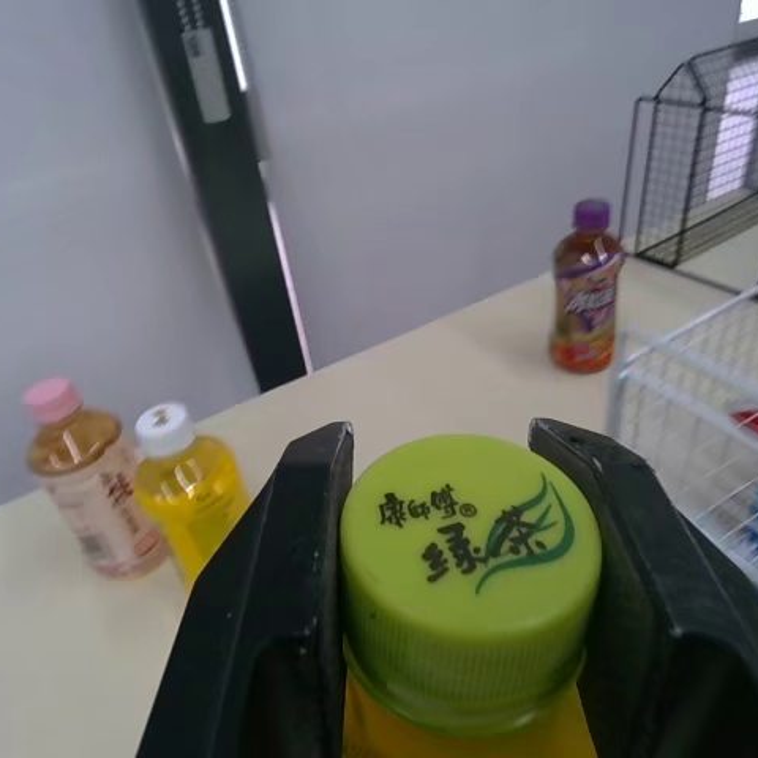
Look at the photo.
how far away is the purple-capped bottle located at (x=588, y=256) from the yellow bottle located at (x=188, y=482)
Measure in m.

Best guess: 0.360 m.

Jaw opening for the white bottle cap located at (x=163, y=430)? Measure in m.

I'd estimate 0.029 m.

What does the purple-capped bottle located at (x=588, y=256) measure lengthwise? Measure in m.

Roughly 0.152 m at its longest.

